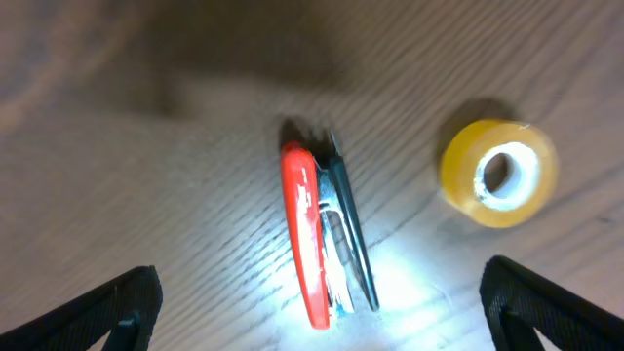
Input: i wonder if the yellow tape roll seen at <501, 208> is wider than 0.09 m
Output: no
